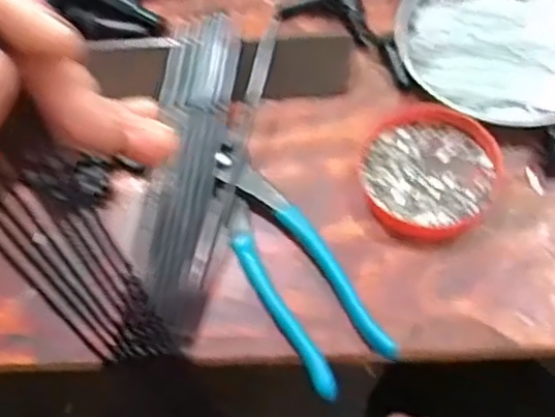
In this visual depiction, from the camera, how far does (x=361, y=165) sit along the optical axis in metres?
0.384

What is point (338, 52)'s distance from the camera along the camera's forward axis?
1.363 ft

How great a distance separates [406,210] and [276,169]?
8.4 cm

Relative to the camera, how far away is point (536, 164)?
37.7 centimetres

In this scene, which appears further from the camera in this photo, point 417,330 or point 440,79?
point 440,79

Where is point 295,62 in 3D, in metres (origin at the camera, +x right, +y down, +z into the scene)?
(0.012, -0.092, 0.415)

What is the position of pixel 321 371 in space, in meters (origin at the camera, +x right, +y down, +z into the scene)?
(0.022, 0.082, 0.321)

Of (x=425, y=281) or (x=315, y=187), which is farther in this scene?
(x=315, y=187)

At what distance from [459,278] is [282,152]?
5.22 inches

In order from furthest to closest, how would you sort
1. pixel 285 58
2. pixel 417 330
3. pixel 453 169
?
pixel 285 58, pixel 453 169, pixel 417 330

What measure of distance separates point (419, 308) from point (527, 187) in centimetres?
10.0

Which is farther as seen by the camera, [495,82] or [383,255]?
[495,82]

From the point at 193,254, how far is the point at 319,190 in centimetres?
8.3

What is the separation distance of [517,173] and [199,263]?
192mm

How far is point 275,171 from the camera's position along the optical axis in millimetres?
396

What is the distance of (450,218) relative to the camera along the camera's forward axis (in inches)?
14.22

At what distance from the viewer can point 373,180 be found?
1.245ft

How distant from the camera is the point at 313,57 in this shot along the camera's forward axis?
1.364 feet

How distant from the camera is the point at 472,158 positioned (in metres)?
0.378

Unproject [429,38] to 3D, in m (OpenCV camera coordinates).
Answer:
(0.101, -0.112, 0.426)

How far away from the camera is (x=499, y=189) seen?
0.370 m

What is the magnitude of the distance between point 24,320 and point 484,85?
0.303 m

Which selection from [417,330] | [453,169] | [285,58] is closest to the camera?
[417,330]
